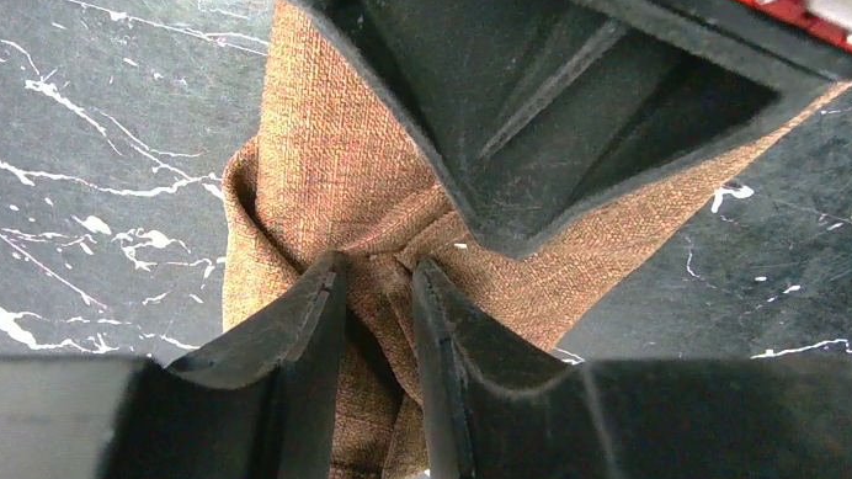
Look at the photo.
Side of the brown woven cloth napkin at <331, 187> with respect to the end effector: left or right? left
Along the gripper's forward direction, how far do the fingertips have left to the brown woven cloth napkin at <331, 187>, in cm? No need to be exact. 1 cm
